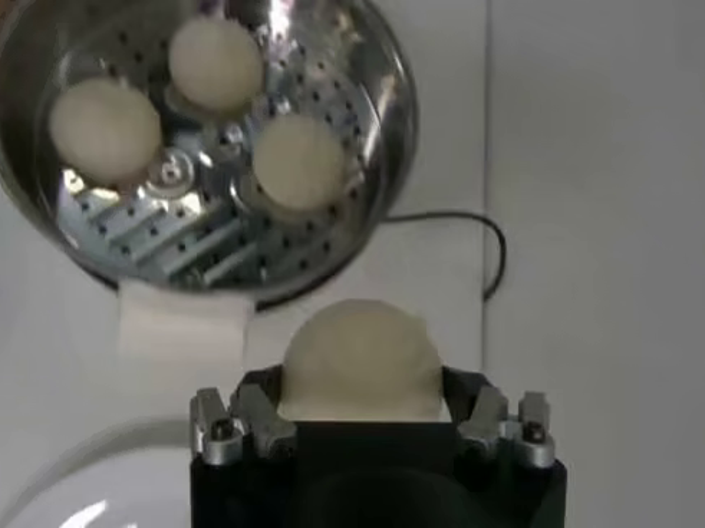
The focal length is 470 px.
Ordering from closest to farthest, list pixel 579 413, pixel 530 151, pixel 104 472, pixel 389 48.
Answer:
pixel 389 48 < pixel 104 472 < pixel 579 413 < pixel 530 151

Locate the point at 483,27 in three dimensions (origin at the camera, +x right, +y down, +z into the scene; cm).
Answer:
(19.1, -34.6, 69.2)

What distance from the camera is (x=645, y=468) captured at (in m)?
0.55

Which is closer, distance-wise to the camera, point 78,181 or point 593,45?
point 78,181

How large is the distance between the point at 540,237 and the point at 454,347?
19.1 centimetres

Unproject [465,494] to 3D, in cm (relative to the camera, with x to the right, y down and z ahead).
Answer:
(3.1, 6.4, 13.0)

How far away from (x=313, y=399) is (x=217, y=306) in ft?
0.35

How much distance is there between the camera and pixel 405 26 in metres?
0.66

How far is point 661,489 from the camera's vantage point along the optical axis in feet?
1.80

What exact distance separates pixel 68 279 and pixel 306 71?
1.040ft

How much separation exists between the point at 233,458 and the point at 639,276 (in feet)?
2.09

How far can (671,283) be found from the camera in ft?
2.07

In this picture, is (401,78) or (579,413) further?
(579,413)

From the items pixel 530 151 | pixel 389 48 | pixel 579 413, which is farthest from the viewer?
pixel 530 151

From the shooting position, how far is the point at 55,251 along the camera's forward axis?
1.559 ft

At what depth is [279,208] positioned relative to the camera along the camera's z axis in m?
0.39

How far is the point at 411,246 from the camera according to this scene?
1.842ft

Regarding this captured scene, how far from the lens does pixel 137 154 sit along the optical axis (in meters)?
0.35

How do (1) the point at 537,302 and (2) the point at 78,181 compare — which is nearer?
(2) the point at 78,181

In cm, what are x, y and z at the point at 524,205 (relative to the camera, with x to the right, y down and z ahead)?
(22.2, -7.5, 61.2)

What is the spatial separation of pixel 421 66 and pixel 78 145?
468 millimetres

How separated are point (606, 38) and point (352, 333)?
2.444 feet

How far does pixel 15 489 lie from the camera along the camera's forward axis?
0.41m
